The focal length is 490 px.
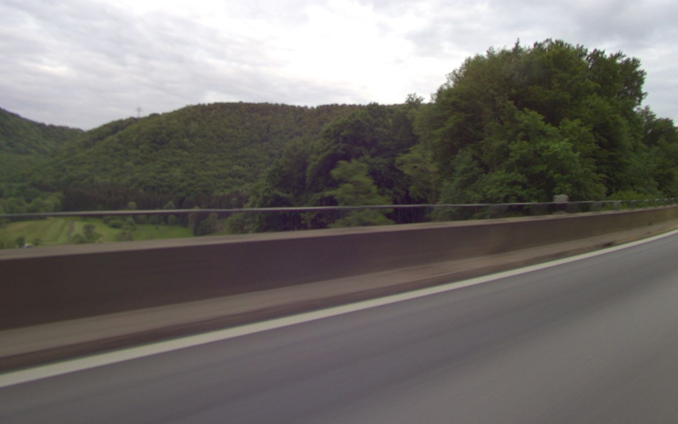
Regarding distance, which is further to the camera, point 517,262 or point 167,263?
point 517,262

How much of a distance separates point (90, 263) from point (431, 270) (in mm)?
5835

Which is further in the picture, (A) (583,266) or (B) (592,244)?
(B) (592,244)

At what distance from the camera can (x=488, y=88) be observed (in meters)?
60.2

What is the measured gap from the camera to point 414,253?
9.25 m

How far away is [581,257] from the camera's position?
1234 centimetres

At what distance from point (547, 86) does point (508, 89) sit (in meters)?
5.27

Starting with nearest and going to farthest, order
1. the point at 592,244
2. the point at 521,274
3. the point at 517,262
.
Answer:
1. the point at 521,274
2. the point at 517,262
3. the point at 592,244

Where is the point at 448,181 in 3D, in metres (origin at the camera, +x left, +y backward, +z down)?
(-13.01, -59.86, -3.56)

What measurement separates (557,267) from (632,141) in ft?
245

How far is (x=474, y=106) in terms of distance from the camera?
2713 inches

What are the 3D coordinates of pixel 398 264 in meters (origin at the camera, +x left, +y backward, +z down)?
(-1.06, -8.96, 0.89)

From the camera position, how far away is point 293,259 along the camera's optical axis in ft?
23.6

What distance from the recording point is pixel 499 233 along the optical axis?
11.5 meters

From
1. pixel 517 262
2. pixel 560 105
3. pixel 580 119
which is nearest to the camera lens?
pixel 517 262

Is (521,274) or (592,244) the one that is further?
(592,244)

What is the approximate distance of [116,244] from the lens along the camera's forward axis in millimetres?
5626

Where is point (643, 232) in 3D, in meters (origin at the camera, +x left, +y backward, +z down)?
(-10.98, -18.57, 0.67)

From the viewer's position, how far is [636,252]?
13.4 m

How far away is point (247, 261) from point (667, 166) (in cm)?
8177

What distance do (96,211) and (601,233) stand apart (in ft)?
52.6

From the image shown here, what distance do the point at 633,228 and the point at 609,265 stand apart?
34.5 ft

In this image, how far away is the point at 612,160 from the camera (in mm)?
66760
